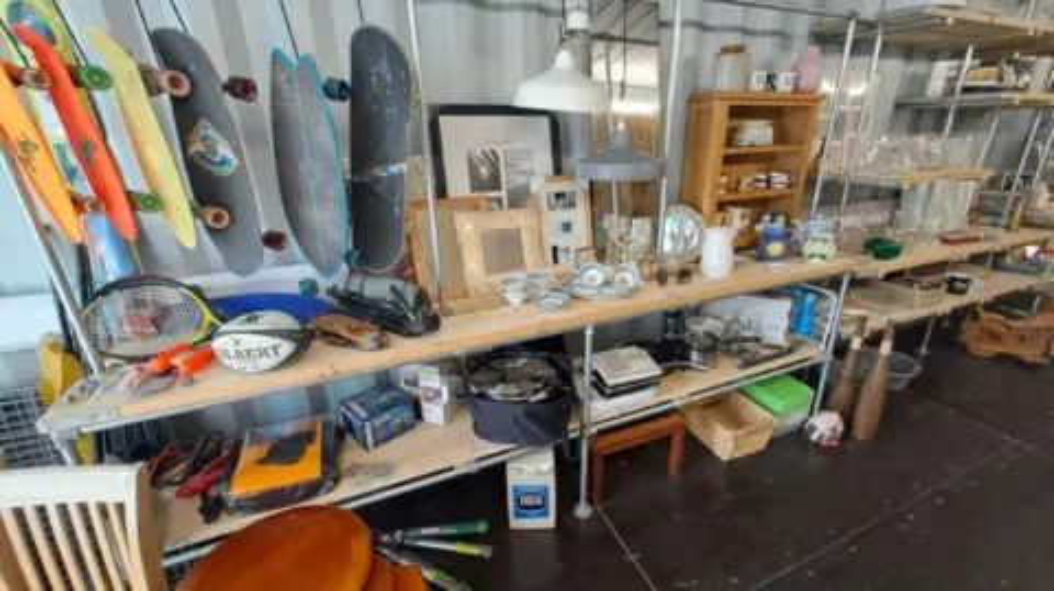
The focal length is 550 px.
**please estimate depth for the orange skateboard at (84,128)**
about 4.4 feet

**Could you estimate how far the black bag at (519,398) is from the camera?**
about 6.2 feet

**Between the point at (7,214) and the yellow skateboard at (150,132), what's closest to the camera?**
the yellow skateboard at (150,132)

**Give me the range from the camera to the point at (159,16).**
about 5.5 feet

**What's the depth to the rugby ball at (260,341)?**
about 4.8 feet

**Which of the two, the point at (42,36) or the point at (455,130), is further from the camera?**
the point at (455,130)

